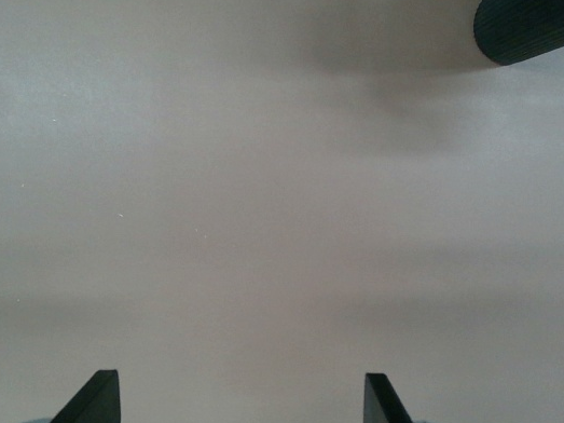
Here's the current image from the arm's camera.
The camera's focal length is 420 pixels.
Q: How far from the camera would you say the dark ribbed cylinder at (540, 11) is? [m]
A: 0.394
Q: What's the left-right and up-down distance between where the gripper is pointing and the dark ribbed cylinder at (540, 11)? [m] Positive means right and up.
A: [0.268, 0.241]
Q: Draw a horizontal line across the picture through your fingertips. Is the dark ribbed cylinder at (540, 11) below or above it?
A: above
